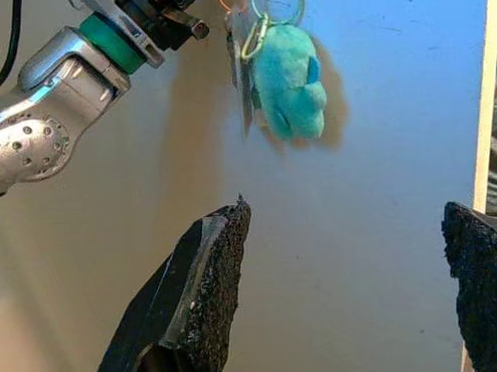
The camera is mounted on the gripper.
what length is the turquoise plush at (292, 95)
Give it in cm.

9.4 cm

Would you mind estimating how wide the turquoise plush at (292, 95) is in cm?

5.3 cm

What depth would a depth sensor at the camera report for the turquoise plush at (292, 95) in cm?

32.1 cm

